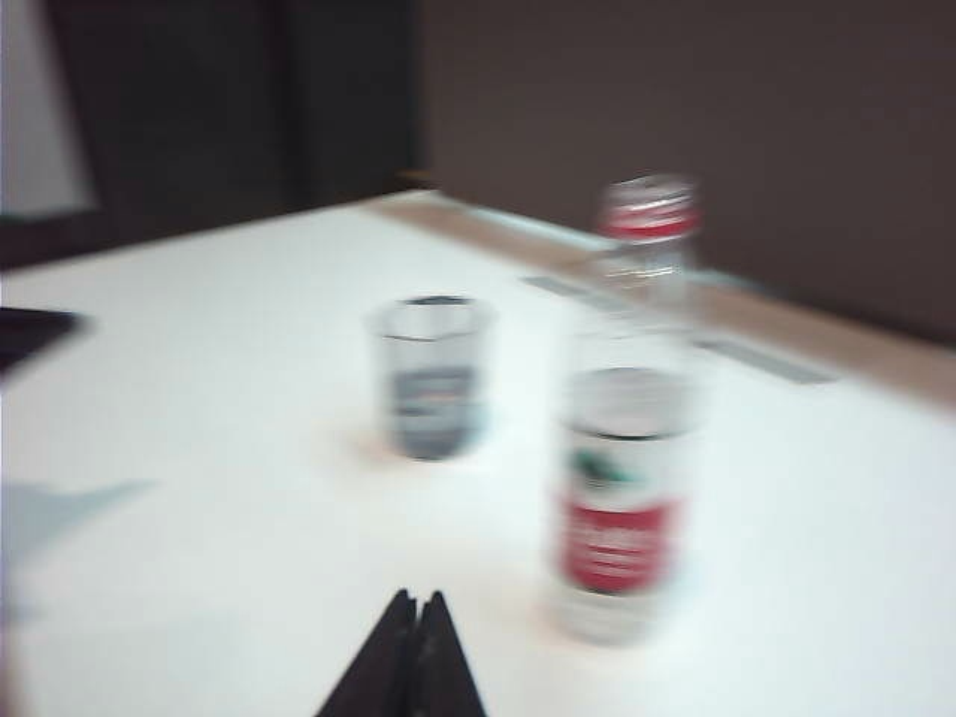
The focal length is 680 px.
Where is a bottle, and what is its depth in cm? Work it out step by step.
Position in the image: (629, 396)
Opposite edges: (570, 402), (689, 413)
Size in the image = sqrt((689 - 570)^2 + (413 - 402)^2) = 120 px
True size: about 5.0 cm
Distance from the camera = focal length * true size / size in the image = 680 * 5.0 / 120 = 28.3 cm
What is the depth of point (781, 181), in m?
0.700
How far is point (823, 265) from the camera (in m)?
0.697
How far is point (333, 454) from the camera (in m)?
0.516
